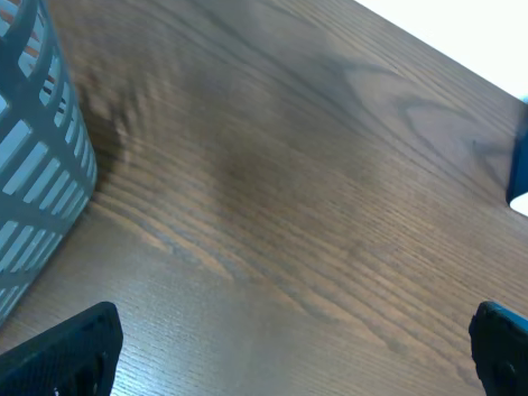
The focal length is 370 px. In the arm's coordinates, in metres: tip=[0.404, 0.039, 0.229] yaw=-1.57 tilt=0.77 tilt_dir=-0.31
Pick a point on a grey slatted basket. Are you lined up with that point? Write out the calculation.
Grey slatted basket: pixel (12, 150)
Going straight down, the gripper lands at: (212, 302)
Gap right in the picture ≈ -0.117 m
Gap up in the picture ≈ 0.076 m
Picture right, in the arm's axes = (cos(yaw), sin(yaw)) = (cos(-1.57), sin(-1.57)) = (0.001, -1.000)
Picture up, in the arm's axes = (-sin(yaw), cos(yaw)) = (1.000, 0.001)
Move = gap right × picture right + gap up × picture up = -0.117 × (0.001, -1.000) + 0.076 × (1.000, 0.001) = (0.076, 0.117) m
New position = tip + move = (0.404, 0.039) + (0.076, 0.117) = (0.480, 0.156) m
Length of the move = √(0.076² + 0.117²) = 0.140 m
Lined up (within 0.02 m)? 0.140 ≥ 0.02, so no
